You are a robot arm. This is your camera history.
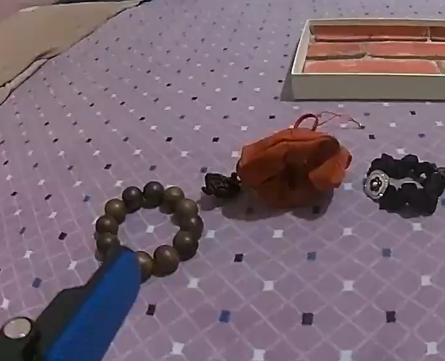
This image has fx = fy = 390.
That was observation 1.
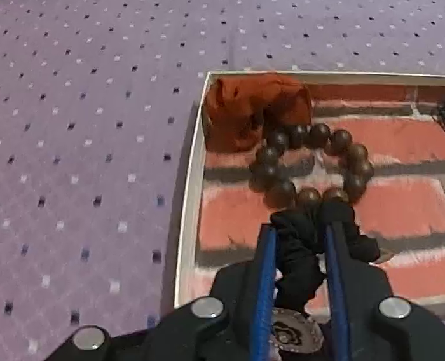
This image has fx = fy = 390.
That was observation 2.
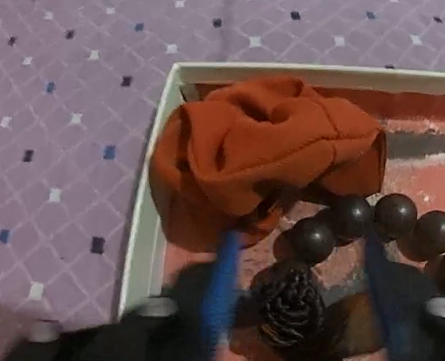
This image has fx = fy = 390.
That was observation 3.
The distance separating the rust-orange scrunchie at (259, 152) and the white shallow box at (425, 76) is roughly 0.111 m.
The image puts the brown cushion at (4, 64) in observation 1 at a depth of 0.727 m.
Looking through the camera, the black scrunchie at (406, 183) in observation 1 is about 0.288 m away.
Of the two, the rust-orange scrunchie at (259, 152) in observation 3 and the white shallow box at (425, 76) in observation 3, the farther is the white shallow box.
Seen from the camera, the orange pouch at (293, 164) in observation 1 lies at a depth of 0.296 m.
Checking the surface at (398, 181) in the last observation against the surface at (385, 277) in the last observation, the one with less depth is the surface at (385, 277) in the last observation.
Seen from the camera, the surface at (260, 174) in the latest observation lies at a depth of 0.120 m.
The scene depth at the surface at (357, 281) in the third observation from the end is 0.252 m.
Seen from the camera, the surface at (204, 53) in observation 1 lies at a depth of 0.661 m.
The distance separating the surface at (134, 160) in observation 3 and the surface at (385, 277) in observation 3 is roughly 0.143 m.
